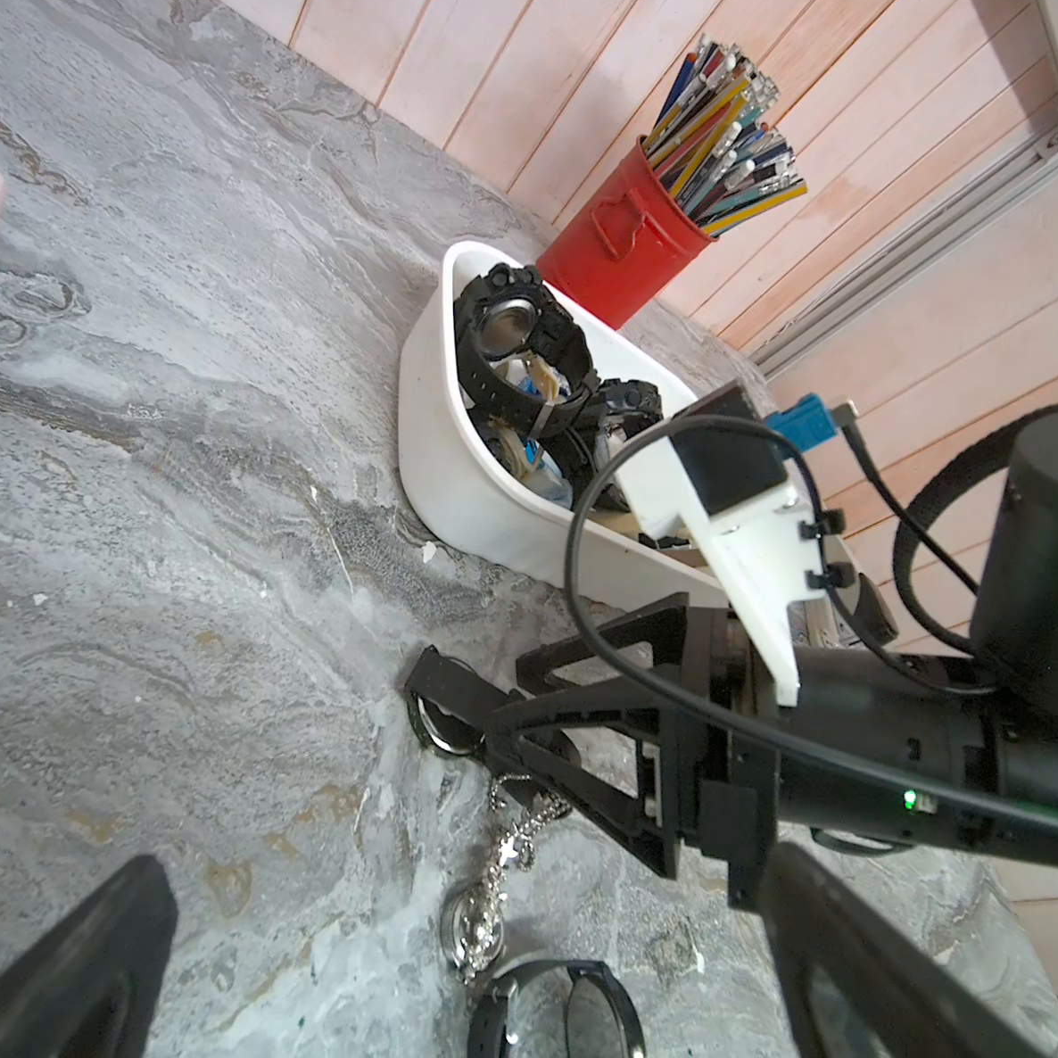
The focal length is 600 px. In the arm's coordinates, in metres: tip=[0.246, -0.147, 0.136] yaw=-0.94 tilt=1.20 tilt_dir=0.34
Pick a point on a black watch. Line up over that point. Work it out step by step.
Black watch: pixel (562, 1016)
Where the gripper would land: (220, 937)
Gap right in the image ≈ 0.136 m
Gap up in the image ≈ -0.019 m
Image right, in the arm's axes = (cos(yaw), sin(yaw)) = (cos(-0.94), sin(-0.94)) = (0.590, -0.808)
Image up, in the arm's axes = (-sin(yaw), cos(yaw)) = (0.808, 0.590)
Move = gap right · image right + gap up · image up = 0.136 · (0.590, -0.808) + (-0.019) · (0.808, 0.590) = (0.065, -0.121) m
Goal = tip + move = (0.246, -0.147) + (0.065, -0.121) = (0.311, -0.268) m
Length of the move = √(0.065² + (-0.121)²) = 0.137 m
Already lined up (within 0.02 m)? 0.137 ≥ 0.02, so no
